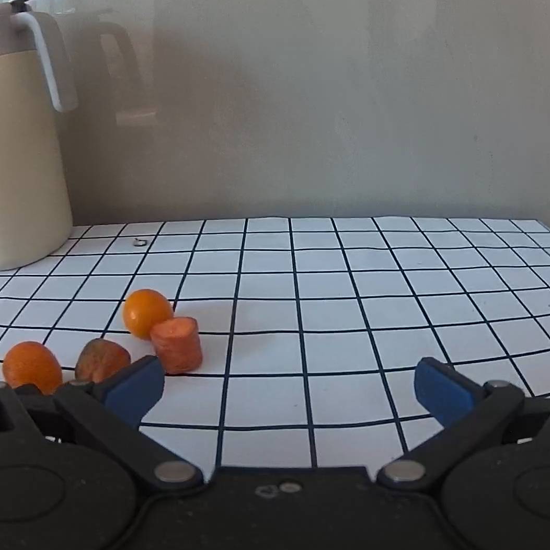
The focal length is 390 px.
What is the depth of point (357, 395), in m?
0.22
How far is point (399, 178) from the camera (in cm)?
44.7
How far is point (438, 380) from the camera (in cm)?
11.2
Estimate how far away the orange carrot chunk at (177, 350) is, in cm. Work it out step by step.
True span ~ 3.4 cm
Opposite edges: (171, 319), (182, 372)
Span in pixels = sqrt((182 - 171)**2 + (372 - 319)**2) = 54 px
Distance = focal length * true span / span in pixels = 390 * 3.4 / 54 = 24.6 cm
